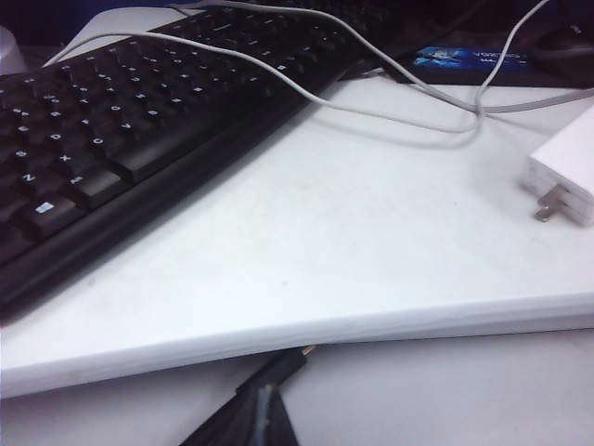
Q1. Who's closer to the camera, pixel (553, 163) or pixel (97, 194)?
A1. pixel (97, 194)

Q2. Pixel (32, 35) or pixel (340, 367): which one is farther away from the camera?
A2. pixel (32, 35)

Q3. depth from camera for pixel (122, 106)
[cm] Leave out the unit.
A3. 23.4

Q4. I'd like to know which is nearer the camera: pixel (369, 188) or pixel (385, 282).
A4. pixel (385, 282)

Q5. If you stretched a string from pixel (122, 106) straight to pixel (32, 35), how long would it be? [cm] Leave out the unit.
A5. 35.3

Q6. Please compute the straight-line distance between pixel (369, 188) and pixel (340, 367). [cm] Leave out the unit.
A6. 10.0

